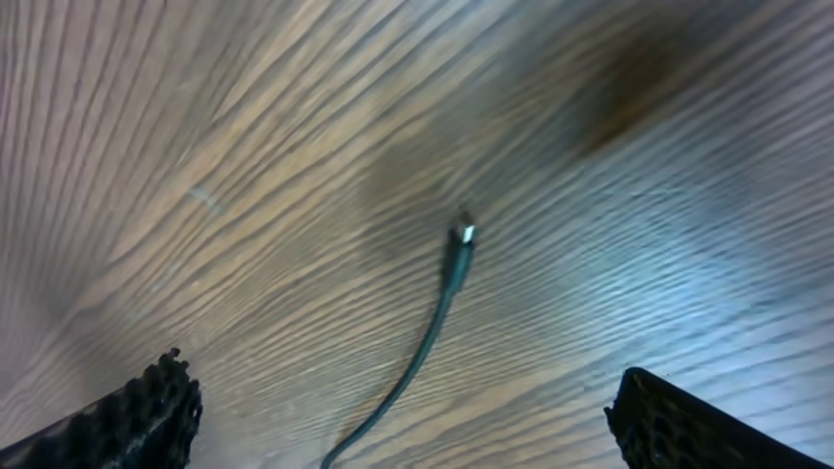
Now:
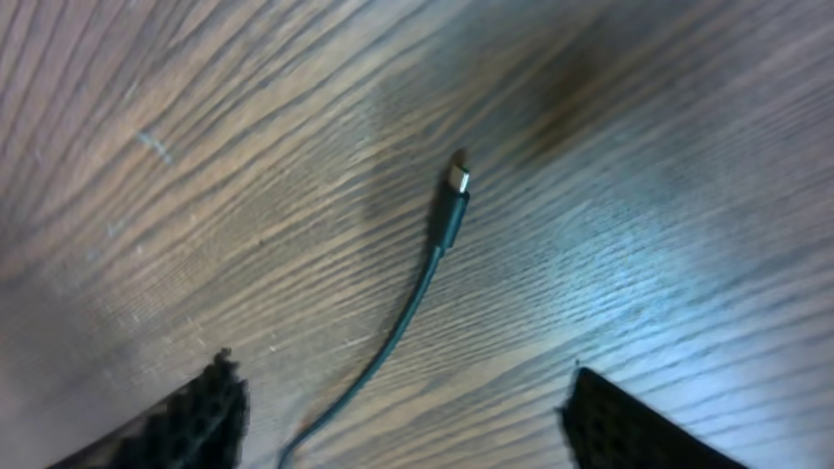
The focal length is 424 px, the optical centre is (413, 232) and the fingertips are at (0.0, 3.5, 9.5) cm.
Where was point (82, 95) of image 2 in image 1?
[146, 159]
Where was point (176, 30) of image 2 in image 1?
[218, 107]
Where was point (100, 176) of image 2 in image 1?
[162, 224]
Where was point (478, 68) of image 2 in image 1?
[476, 133]
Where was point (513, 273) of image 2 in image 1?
[525, 306]
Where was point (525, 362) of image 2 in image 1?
[544, 385]
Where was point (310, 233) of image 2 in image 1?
[338, 273]
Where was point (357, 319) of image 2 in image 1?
[384, 346]
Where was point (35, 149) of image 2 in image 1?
[110, 202]
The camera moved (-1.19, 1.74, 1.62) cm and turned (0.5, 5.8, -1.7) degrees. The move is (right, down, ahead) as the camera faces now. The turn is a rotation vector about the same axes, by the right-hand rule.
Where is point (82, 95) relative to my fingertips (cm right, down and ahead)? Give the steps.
In image 1: (146, 159)
Lens distortion: small
Corrected for the turn = (146, 159) rotated by (-0.5, -5.8, 1.7) degrees = (85, 148)
Shift in y = 148 - 95 = 53 px
Pixels from centre = 148 - 232 = -84 px
Depth = (focal length · move down - pixels from centre · move ahead) / shift = (424 · 1.74 - (-84) · 1.62) / 53 = (737.76 - (-136.08)) / 53 = 873.84 / 53 = 16.5 cm
Right of the camera ≈ -13.1 cm
Down from the camera ≈ -5.4 cm
Offset = (right, down, depth) - fingertips = (-13.1, -5.4, 16.5) - (0.0, 3.5, 9.5) = (-13.1, -8.9, 7.0) cm
Between the fingers? no
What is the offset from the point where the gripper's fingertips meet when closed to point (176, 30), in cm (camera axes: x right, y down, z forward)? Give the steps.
In image 1: (218, 107)
Lens distortion: small
Corrected for the turn = (218, 107) rotated by (-0.5, -5.8, 1.7) degrees = (168, 98)
Shift in y = 98 - 30 = 68 px
Pixels from centre = 98 - 232 = -134 px
Depth = (focal length · move down - pixels from centre · move ahead) / shift = (424 · 1.74 - (-134) · 1.62) / 68 = (737.76 - (-217.08)) / 68 = 954.84 / 68 = 14.0 cm
Right of the camera ≈ -7.9 cm
Down from the camera ≈ -6.8 cm
Offset = (right, down, depth) - fingertips = (-7.9, -6.8, 14.0) - (0.0, 3.5, 9.5) = (-7.9, -10.3, 4.5) cm
Between the fingers? no
